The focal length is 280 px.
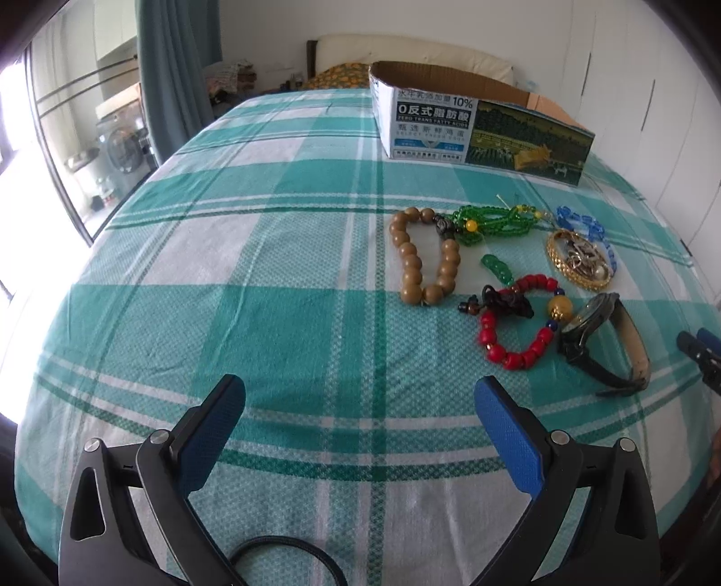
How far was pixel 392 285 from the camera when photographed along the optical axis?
158 millimetres

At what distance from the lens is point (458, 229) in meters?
0.179

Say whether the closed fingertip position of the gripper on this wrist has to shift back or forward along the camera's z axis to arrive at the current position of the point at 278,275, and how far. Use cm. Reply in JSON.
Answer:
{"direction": "forward", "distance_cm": 3.1}

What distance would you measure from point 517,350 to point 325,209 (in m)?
0.164

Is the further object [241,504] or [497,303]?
[497,303]

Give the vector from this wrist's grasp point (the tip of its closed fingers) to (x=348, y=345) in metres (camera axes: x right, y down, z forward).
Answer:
(-0.004, -0.012, 0.003)

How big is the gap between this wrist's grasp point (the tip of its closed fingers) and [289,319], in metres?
0.044

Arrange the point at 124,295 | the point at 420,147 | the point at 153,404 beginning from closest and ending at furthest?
the point at 153,404 < the point at 124,295 < the point at 420,147

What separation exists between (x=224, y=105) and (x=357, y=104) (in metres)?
1.849

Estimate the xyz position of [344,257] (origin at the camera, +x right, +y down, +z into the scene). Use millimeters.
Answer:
(-8, -25, 171)

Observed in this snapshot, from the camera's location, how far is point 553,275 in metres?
0.167

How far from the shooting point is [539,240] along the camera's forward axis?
0.191 meters

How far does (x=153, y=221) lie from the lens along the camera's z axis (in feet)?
0.668

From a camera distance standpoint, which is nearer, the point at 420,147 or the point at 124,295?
the point at 124,295

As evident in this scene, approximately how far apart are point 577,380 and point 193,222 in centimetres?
29.5

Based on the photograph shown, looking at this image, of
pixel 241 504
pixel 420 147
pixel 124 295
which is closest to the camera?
pixel 241 504

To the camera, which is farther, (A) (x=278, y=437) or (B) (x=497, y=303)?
(B) (x=497, y=303)

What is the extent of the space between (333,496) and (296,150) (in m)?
0.318

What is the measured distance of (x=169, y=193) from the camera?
0.237 m

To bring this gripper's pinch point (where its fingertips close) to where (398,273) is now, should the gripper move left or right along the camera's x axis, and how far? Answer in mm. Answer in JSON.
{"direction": "right", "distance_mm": 24}

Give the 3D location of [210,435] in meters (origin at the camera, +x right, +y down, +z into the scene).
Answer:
(-0.050, 0.046, 0.077)

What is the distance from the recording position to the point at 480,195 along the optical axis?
22.8 cm

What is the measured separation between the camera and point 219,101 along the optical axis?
1.496 meters

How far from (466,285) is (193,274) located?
0.174 m

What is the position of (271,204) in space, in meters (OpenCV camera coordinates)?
(-0.070, -0.076, 0.209)

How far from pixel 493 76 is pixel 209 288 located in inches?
105.98

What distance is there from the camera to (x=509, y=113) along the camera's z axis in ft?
0.691
